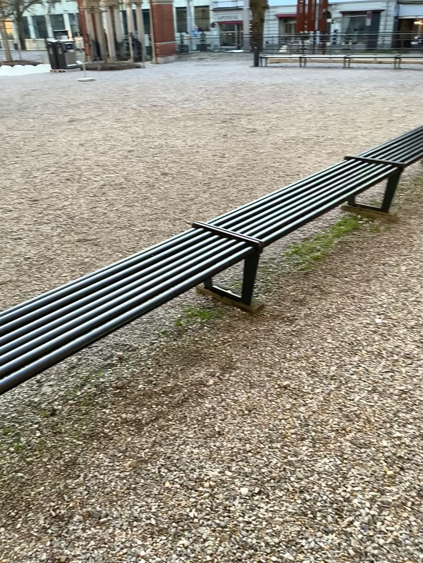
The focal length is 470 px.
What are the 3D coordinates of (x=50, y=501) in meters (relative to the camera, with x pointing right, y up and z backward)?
(-0.61, -0.86, -1.78)

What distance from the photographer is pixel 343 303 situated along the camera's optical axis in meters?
2.95

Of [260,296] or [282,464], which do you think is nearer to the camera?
[282,464]

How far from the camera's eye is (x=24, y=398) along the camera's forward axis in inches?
90.5

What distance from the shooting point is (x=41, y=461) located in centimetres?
195

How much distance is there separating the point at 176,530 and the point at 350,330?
151 cm

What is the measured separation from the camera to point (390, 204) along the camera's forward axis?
4.37 m

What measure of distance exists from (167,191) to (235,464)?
353 centimetres

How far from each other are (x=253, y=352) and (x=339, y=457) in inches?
31.3

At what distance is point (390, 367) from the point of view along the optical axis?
2.37 m

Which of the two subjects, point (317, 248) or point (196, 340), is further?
point (317, 248)

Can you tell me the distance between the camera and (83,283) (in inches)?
93.6

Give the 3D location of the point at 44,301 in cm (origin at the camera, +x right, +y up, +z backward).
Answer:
(-78, -12, -218)

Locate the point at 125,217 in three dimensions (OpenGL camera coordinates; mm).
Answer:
(-809, 550, -4441)

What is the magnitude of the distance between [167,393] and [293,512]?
829mm

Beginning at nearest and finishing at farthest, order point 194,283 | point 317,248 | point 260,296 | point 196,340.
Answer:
point 194,283, point 196,340, point 260,296, point 317,248

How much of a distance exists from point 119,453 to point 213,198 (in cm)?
323

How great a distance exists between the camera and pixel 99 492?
70.8 inches

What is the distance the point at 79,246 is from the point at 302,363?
7.56 ft

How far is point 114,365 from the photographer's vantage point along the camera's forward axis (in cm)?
249

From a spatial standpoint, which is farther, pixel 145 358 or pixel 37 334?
pixel 145 358

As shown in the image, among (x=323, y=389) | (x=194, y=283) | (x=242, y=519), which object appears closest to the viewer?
(x=242, y=519)

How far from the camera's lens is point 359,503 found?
67.4 inches
